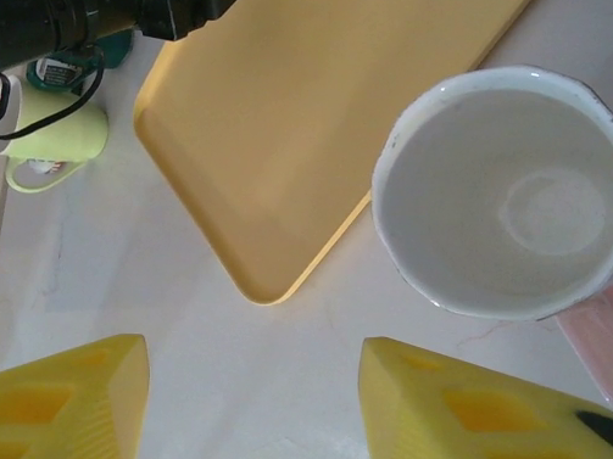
how far forward must the claw go to be level with the mug at <506, 180>
Report lengths in meters. A rough figure will do.

About 0.16 meters, forward only.

Determine whether the handle at <600, 326> is within 0.3 meters of the end-effector fingertips. Write 1 for yes and 0 for no.

1

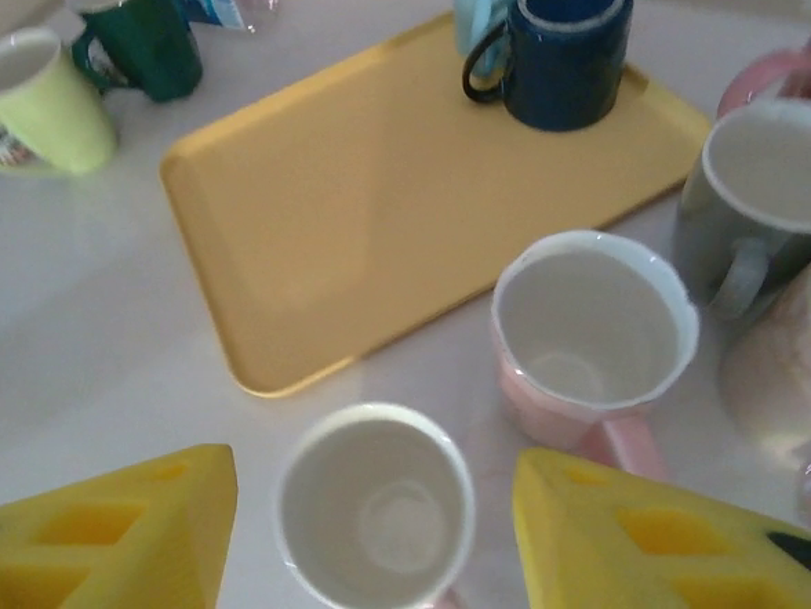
how far forward must the claw go to be level with the tray at <362, 200>
Report lengths in meters. A rough figure will do.

About 0.34 meters, forward only.

Determine whether the mug at <567, 25> is within 0.1 meters of the end-effector fingertips. Write 1 for yes and 0 for no.

0

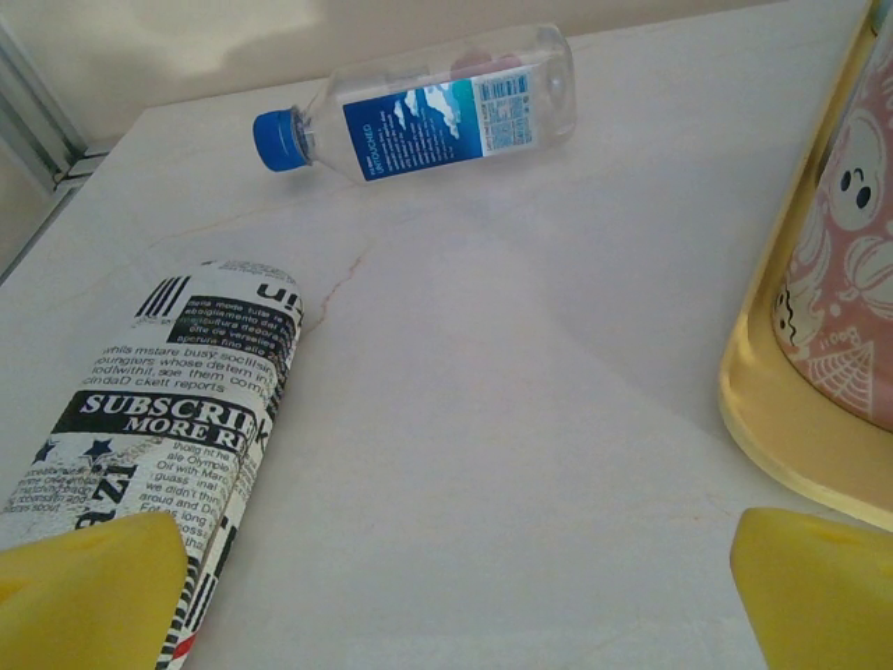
how far forward must the claw go to be level with the yellow tray at <819, 450>
Report lengths in meters. A rough figure will do.

About 0.06 meters, forward only.

